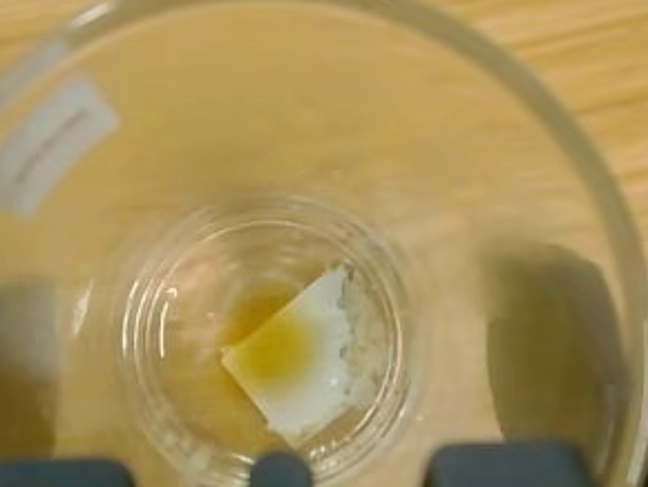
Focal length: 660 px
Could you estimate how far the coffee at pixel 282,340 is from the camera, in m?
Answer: I'd estimate 0.13 m.
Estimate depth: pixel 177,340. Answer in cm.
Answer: It's 13 cm away.
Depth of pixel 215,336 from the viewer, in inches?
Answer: I'd say 5 in.
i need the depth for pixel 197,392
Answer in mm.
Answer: Approximately 132 mm.
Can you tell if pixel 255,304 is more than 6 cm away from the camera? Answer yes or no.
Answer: yes
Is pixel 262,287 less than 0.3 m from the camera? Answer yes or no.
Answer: yes
